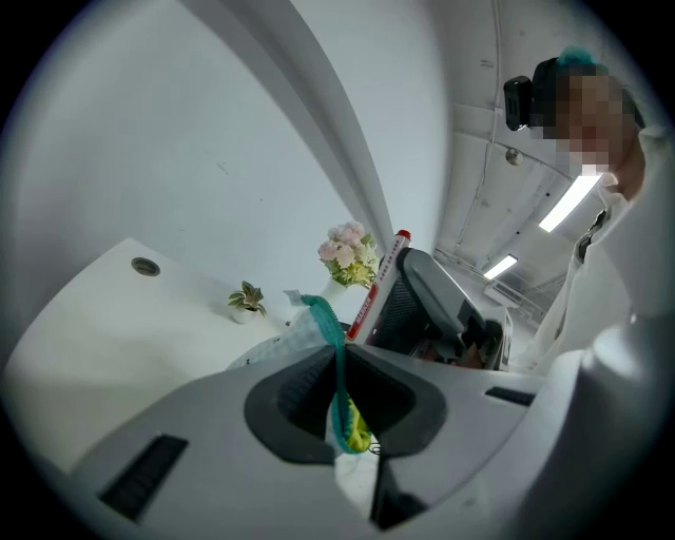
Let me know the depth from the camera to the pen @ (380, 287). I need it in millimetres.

Around 120 millimetres

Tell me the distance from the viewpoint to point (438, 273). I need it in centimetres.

Around 11.1 centimetres

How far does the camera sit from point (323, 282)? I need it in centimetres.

Around 106.3 centimetres

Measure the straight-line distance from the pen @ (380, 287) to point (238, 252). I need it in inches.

Around 23.6 inches

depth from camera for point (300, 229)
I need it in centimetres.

Around 71.3 centimetres

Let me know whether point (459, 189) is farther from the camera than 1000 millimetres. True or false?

True

